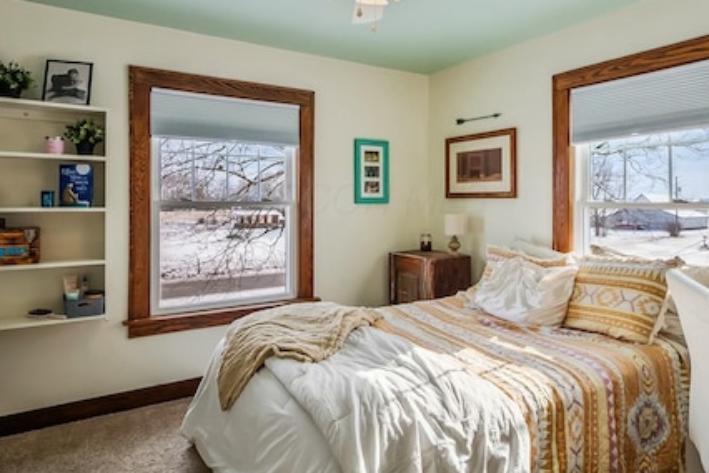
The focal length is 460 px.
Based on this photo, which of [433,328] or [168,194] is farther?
[168,194]

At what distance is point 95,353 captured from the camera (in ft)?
10.3

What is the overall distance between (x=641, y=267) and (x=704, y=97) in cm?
102

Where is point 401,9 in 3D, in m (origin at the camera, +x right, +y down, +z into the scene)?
(0.30, -1.41, 2.73)

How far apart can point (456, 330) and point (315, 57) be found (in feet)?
8.19

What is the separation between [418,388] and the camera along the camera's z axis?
63.2 inches

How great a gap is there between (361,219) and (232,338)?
78.0 inches

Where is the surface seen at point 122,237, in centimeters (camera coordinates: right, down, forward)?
(-153, -1, 317)

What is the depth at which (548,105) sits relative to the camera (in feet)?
10.4

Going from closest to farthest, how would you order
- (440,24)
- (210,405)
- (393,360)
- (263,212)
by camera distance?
(393,360)
(210,405)
(440,24)
(263,212)

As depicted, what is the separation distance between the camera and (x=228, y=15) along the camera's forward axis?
9.52 feet

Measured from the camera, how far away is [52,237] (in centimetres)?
300

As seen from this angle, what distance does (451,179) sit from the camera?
13.4ft

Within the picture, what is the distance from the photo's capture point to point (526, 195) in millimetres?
3395

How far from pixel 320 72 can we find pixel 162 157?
1417 millimetres

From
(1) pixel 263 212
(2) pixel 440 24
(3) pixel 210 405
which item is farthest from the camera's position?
(1) pixel 263 212

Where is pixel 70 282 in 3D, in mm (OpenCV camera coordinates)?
(-1739, 267, 2981)

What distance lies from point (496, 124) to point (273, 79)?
1818 millimetres

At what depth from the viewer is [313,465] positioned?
1476 mm

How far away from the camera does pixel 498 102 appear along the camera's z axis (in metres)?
3.56

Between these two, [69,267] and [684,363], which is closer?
[684,363]

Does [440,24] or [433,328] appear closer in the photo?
[433,328]

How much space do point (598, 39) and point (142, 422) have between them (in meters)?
3.79
